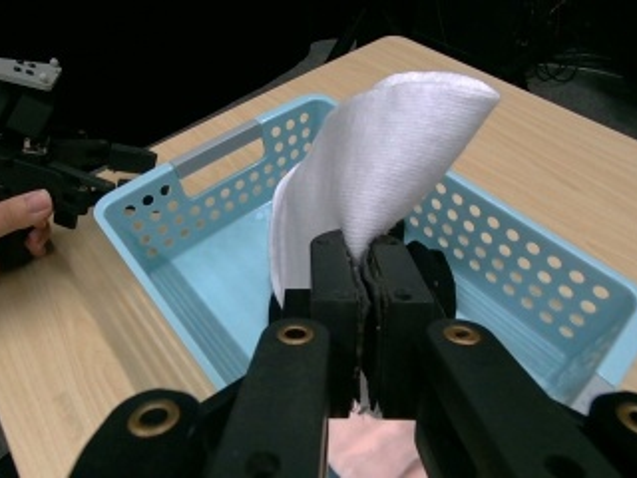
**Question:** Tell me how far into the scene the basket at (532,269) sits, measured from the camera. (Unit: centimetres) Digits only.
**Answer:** 28.7

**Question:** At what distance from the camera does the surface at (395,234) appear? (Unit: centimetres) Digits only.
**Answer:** 34.8

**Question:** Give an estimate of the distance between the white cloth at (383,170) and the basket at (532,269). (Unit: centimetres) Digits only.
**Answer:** 23.0

